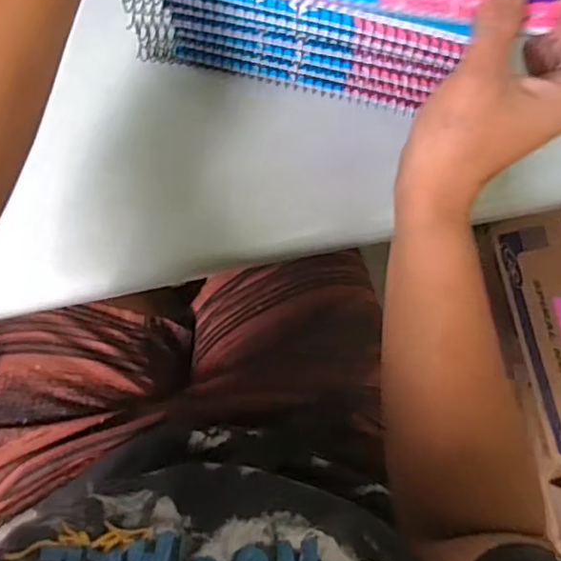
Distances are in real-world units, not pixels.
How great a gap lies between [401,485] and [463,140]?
0.197 meters

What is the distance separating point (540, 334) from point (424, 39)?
773 millimetres

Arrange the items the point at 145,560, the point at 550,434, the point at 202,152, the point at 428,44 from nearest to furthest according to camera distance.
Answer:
the point at 145,560 → the point at 428,44 → the point at 202,152 → the point at 550,434

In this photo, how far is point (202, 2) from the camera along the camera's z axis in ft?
1.042

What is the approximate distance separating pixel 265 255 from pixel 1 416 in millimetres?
271

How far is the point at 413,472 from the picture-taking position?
0.351 meters

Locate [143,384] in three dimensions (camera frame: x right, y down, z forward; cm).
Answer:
(-12.1, 8.4, 52.7)

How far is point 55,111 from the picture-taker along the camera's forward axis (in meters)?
0.390

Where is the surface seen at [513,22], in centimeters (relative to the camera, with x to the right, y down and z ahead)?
(10.6, -12.0, 25.7)

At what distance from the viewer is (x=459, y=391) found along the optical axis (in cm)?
32.6

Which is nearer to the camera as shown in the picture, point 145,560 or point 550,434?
point 145,560

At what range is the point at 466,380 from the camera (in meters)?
0.325

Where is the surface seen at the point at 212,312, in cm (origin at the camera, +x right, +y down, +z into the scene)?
(-6.5, 2.4, 56.2)

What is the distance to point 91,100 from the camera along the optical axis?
1.300 ft

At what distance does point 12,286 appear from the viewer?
0.366m

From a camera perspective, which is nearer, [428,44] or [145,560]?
[145,560]

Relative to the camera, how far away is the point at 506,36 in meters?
0.257

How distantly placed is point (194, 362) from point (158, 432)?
11.2 cm

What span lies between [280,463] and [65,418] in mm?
178

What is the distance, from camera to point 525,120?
0.270 metres

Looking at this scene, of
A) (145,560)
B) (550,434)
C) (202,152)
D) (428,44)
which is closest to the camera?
(145,560)

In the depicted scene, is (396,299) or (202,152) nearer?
(396,299)

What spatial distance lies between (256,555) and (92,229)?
0.220 m
